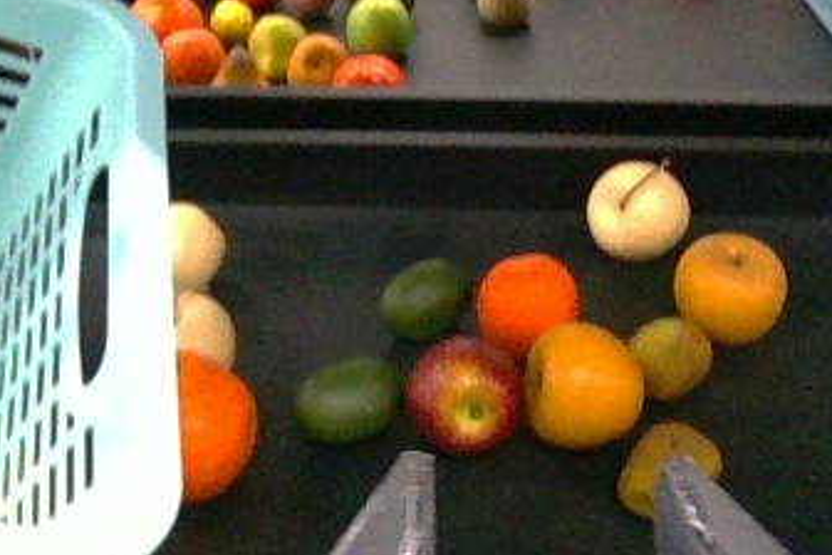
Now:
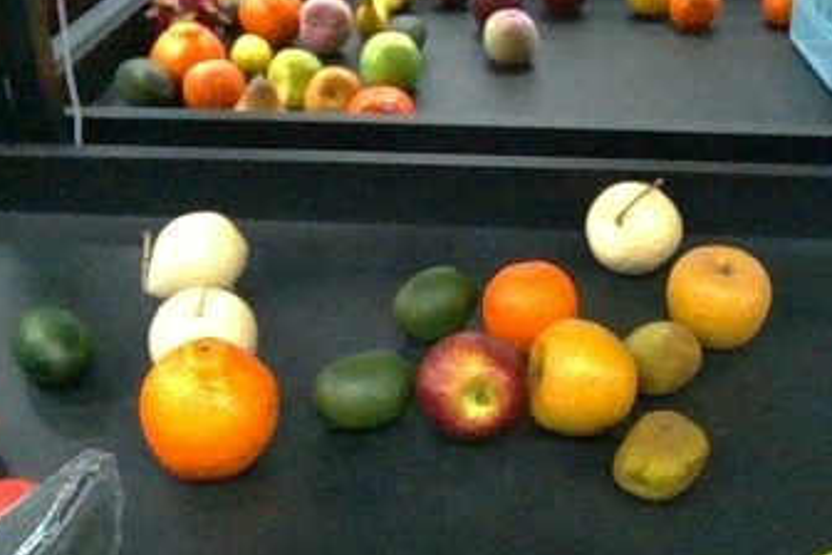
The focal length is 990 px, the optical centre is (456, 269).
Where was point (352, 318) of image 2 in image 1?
[338, 315]
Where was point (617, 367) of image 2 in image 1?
[622, 375]
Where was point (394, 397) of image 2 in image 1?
[382, 411]
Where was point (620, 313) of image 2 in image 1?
[623, 308]
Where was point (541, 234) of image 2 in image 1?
[539, 216]
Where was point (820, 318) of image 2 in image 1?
out of view
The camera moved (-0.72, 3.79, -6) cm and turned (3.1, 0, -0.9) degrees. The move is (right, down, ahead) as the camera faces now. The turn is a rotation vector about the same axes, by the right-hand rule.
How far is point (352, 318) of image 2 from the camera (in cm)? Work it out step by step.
Same point in image 1: (338, 315)
Lens distortion: small
Corrected for the turn = (338, 315) rotated by (-3.1, 0, 0.9) degrees = (336, 367)
Disparity in y = 367 - 318 = 49 px
Pixels from centre = 367 - 269 = 98 px
Depth = (focal length * move down - pixels from centre * move ahead) / disparity = (990 * 3.79 - 98 * (-6)) / 49 = (3752.1 - (-588)) / 49 = 4340.1 / 49 = 88.6 cm
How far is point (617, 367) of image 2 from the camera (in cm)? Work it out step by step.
Same point in image 1: (622, 375)
Lens distortion: small
Corrected for the turn = (622, 375) rotated by (-3.1, 0, 0.9) degrees = (621, 432)
Disparity in y = 432 - 367 = 65 px
Pixels from centre = 432 - 269 = 163 px
Depth = (focal length * move down - pixels from centre * move ahead) / disparity = (990 * 3.79 - 163 * (-6)) / 65 = (3752.1 - (-978)) / 65 = 4730.1 / 65 = 72.8 cm
